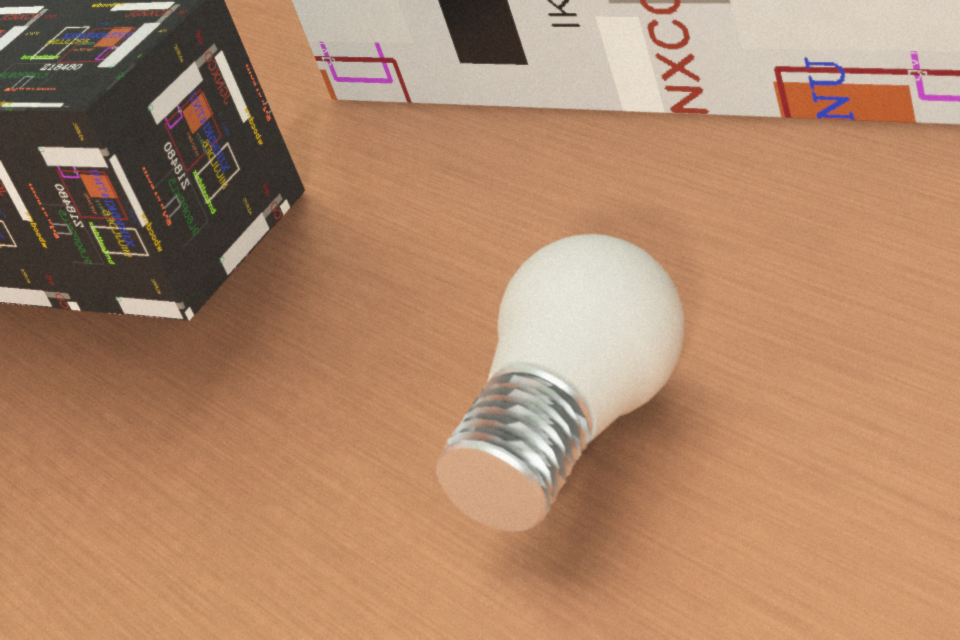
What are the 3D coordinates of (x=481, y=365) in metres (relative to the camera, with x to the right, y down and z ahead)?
(0.000, 0.011, 0.440)

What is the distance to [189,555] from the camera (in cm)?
41.5

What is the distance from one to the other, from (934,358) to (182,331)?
0.686 ft

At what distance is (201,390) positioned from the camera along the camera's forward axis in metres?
0.468

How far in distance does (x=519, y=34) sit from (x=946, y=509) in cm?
21.9

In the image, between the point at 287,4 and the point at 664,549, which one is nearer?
the point at 664,549

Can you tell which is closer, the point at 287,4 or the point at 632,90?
the point at 632,90

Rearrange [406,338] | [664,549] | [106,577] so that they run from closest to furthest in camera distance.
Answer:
[664,549] → [106,577] → [406,338]

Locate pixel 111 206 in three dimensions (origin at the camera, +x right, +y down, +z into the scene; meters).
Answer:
(-0.099, -0.030, 0.479)

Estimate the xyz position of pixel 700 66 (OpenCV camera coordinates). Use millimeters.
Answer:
(61, -70, 491)

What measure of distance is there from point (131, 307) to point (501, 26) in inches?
5.27

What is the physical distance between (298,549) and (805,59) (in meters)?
0.188

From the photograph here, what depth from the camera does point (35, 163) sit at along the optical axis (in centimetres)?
48.3

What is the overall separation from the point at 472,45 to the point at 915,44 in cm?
13.8

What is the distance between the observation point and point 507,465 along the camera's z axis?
14.19 inches

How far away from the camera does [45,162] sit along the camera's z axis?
18.90 inches

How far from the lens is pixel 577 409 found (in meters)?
0.375

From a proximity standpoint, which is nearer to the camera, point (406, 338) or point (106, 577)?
point (106, 577)

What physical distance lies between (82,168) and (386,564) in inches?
5.94

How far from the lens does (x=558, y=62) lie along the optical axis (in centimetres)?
51.8

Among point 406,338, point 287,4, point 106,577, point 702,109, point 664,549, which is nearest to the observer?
point 664,549

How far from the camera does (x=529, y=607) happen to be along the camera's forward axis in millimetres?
368

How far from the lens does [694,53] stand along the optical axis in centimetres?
49.0
